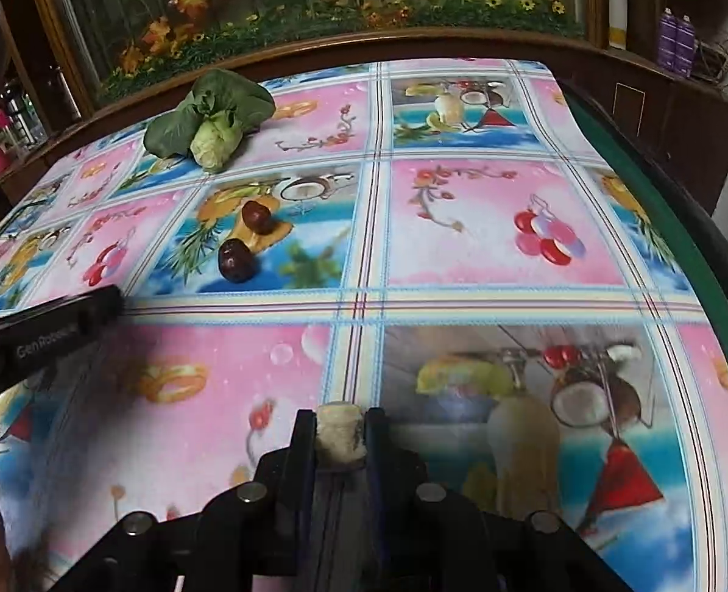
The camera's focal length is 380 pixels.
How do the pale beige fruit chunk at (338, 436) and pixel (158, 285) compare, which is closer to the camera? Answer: pale beige fruit chunk at (338, 436)
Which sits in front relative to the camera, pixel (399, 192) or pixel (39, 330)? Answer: pixel (39, 330)
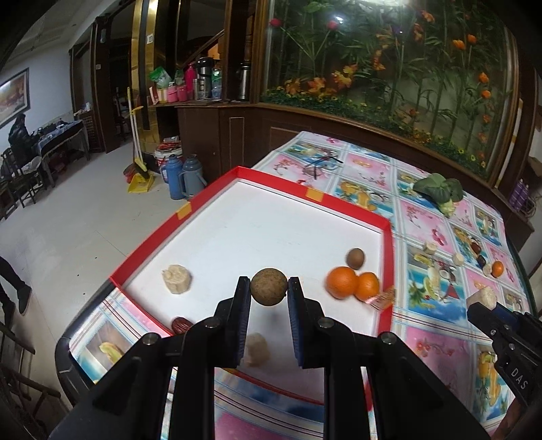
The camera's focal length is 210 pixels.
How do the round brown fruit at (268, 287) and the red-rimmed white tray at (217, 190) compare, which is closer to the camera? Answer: round brown fruit
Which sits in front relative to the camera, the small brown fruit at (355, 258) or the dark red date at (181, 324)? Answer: dark red date
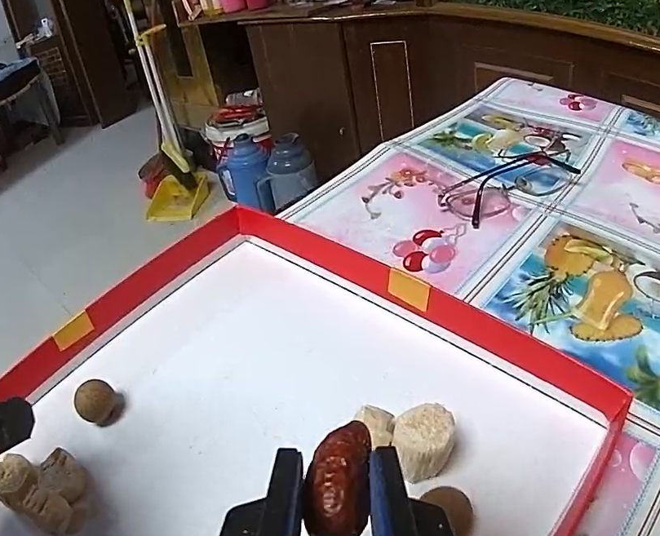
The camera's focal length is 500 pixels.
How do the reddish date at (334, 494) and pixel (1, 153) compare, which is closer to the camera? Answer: reddish date at (334, 494)
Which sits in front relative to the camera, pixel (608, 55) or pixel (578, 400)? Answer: pixel (578, 400)
